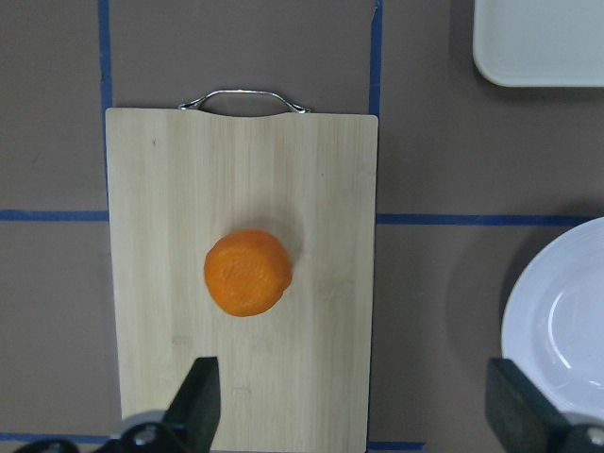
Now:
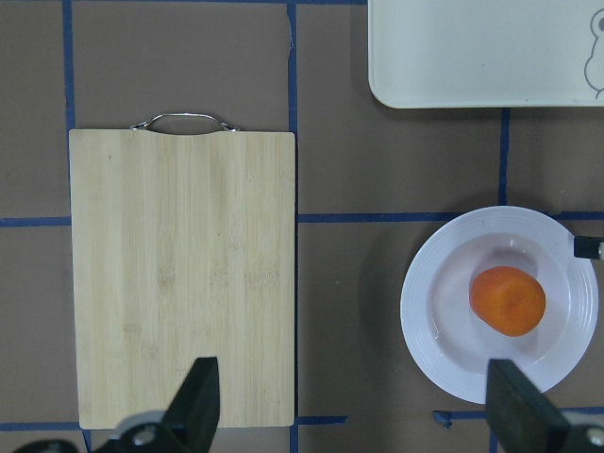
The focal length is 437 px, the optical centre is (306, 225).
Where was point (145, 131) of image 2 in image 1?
[197, 112]
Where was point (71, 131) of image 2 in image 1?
[107, 110]
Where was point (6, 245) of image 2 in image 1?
[37, 243]
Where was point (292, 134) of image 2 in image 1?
[375, 118]
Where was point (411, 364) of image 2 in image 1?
hidden
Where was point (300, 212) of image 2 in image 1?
[379, 212]
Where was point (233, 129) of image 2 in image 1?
[303, 111]
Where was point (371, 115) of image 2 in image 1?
[474, 93]
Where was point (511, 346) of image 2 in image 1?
out of view
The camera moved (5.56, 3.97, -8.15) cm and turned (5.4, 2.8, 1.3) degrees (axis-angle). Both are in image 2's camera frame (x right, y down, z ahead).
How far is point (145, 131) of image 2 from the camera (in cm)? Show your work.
Match in image 1: (197, 112)
Lens distortion: small
Without the rotation = (197, 112) rotated by (-5.4, -2.8, -1.3) degrees = (174, 157)
Disparity in x = 174 − 145 = 29 px
Pixels from centre = 174 − 306 = -132 px
Depth = (focal length × move right − pixels from centre × move ahead) / disparity = (437 × 5.56 − (-132) × (-8.15)) / 29 = (2429.72 − 1075.8) / 29 = 1353.92 / 29 = 46.7 cm
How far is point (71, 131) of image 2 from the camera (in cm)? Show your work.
Match in image 1: (107, 110)
Lens distortion: small
Without the rotation = (107, 110) rotated by (-5.4, -2.8, -1.3) degrees = (83, 156)
Disparity in y = 156 − 131 = 25 px
Pixels from centre = 156 − 225 = -69 px
Depth = (focal length × move down − pixels from centre × move ahead) / disparity = (437 × 3.97 − (-69) × (-8.15)) / 25 = (1734.89 − 562.35) / 25 = 1172.54 / 25 = 46.9 cm
